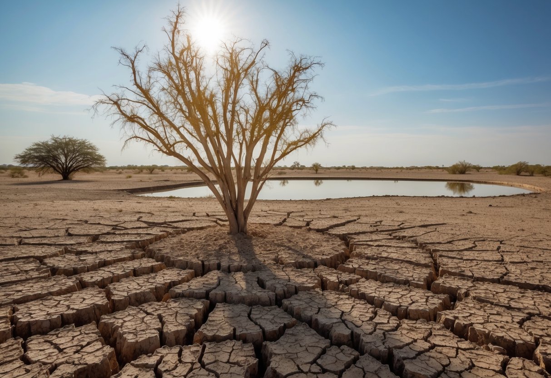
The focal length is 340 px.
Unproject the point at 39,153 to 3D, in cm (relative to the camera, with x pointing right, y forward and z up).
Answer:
(-1674, 2388, 250)

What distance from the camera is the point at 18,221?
21.1ft

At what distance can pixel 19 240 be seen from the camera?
16.4ft

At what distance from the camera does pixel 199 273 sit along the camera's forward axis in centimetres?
395

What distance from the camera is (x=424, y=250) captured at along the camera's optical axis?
4.72 metres

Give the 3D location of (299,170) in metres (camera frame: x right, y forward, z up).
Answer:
(3.47, 49.44, 2.77)

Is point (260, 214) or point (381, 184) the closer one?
point (260, 214)

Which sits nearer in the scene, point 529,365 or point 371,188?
point 529,365

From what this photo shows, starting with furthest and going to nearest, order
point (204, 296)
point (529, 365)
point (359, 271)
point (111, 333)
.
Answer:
point (359, 271), point (204, 296), point (111, 333), point (529, 365)

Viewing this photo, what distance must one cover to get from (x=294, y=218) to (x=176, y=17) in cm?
434

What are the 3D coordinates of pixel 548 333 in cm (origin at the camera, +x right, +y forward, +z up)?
(207, 254, -109)

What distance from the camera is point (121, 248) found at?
15.3 ft

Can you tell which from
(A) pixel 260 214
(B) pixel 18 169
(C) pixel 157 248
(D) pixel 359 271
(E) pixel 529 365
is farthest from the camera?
(B) pixel 18 169

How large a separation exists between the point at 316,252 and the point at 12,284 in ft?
11.2

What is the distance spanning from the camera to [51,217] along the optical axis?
701 centimetres

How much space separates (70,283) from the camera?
3.36m

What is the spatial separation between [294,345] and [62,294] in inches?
91.0

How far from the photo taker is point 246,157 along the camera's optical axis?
568 centimetres

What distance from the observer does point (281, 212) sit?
27.4 ft

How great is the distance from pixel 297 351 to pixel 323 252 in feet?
7.42

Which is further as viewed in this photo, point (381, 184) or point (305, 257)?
point (381, 184)

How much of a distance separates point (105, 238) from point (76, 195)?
9027 millimetres

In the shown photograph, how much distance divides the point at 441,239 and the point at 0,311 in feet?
18.2
